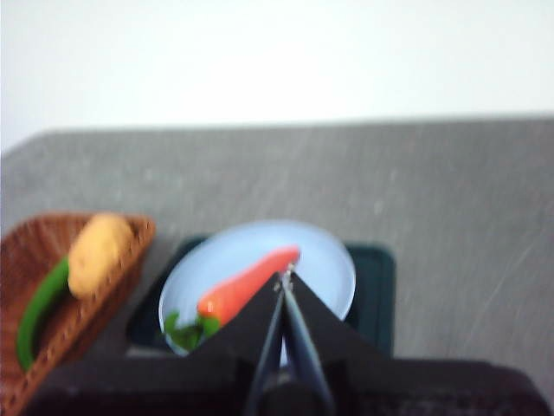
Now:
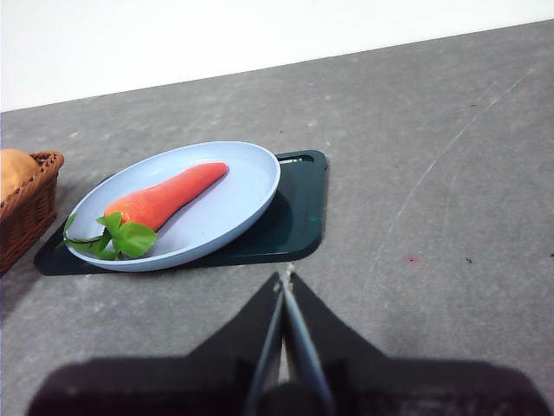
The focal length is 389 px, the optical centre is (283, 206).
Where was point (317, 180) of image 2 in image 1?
[386, 284]
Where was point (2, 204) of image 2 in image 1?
[107, 281]
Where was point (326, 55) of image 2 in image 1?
[391, 116]
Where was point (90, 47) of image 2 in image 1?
[167, 84]
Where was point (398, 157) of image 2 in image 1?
[465, 269]
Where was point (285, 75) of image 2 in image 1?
[349, 136]
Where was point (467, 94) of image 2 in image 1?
[535, 200]
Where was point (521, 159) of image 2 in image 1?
out of view
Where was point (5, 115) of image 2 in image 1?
[80, 134]
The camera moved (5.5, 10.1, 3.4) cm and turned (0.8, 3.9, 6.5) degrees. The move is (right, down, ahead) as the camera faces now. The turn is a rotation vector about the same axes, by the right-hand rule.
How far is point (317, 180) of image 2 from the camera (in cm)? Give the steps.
Match in image 1: (386, 284)
Lens distortion: small
With the camera's turn undone = (386, 284) rotated by (-0.8, -3.9, -6.5) degrees = (367, 278)
Shift in y = 278 − 180 = 98 px
Pixels from centre = 278 − 206 = 72 px
Depth = (focal length × move down − pixels from centre × move ahead) / shift = (389 × 10.1 − 72 × 3.4) / 98 = (3928.9 − 244.8) / 98 = 3684.1 / 98 = 37.6 cm
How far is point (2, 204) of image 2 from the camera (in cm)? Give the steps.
Match in image 1: (107, 281)
Lens distortion: small
With the camera's turn undone = (107, 281) rotated by (-0.8, -3.9, -6.5) degrees = (84, 311)
Shift in y = 311 − 204 = 107 px
Pixels from centre = 311 − 206 = 105 px
Depth = (focal length × move down − pixels from centre × move ahead) / shift = (389 × 10.1 − 105 × 3.4) / 107 = (3928.9 − 357) / 107 = 3571.9 / 107 = 33.4 cm
